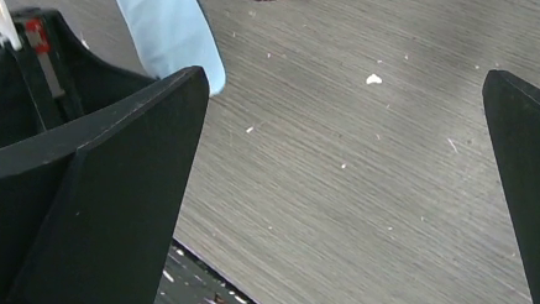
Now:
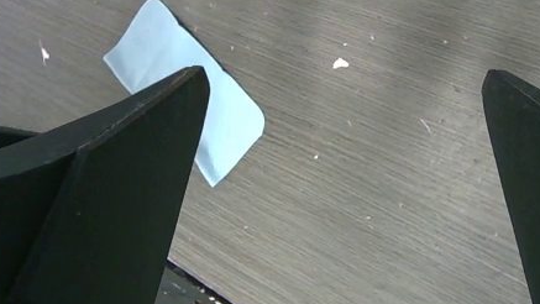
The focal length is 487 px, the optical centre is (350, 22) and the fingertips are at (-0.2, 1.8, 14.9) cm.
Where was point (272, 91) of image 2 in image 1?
[306, 100]
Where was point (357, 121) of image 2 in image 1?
[386, 136]
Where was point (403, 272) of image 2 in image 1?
[420, 283]
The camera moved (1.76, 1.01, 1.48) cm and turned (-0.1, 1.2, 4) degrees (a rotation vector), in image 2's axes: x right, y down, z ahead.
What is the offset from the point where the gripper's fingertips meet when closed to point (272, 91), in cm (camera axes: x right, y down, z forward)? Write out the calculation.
Match in image 1: (306, 100)
Lens distortion: small
With the camera's turn undone = (306, 100) rotated by (0.1, -1.2, -4) degrees = (301, 103)
Shift in x = 301 - 272 = 29 px
Pixels from centre = 301 - 350 = -49 px
Depth = (focal length · move right - pixels from centre · move ahead) / shift = (487 · 1.76 - (-49) · 1.48) / 29 = (857.12 - (-72.52)) / 29 = 929.64 / 29 = 32.1 cm
Right of the camera = (x - centre x) · depth / focal length = (272 - 350) · 32.1 / 487 = -5.1 cm
Down from the camera = (y - centre y) · depth / focal length = (91 - 22) · 32.1 / 487 = 4.5 cm
Offset = (right, down, depth) - fingertips = (-5.1, 4.5, 32.1) - (-0.2, 1.8, 14.9) = (-4.9, 2.7, 17.2) cm
Would closing now pinch that exact spot? no
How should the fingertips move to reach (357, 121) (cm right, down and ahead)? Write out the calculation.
Match in image 1: (386, 136)
Lens distortion: small
With the camera's turn undone = (386, 136) rotated by (0.1, -1.2, -4) degrees = (384, 133)
Shift in x = 384 - 357 = 27 px
Pixels from centre = 384 - 350 = 34 px
Depth = (focal length · move right - pixels from centre · move ahead) / shift = (487 · 1.76 - 34 · 1.48) / 27 = (857.12 - 50.32) / 27 = 806.8 / 27 = 29.9 cm
Right of the camera = (x - centre x) · depth / focal length = (357 - 350) · 29.9 / 487 = 0.4 cm
Down from the camera = (y - centre y) · depth / focal length = (121 - 22) · 29.9 / 487 = 6.1 cm
Offset = (right, down, depth) - fingertips = (0.4, 6.1, 29.9) - (-0.2, 1.8, 14.9) = (0.6, 4.3, 15.0) cm
Would closing now pinch that exact spot? no
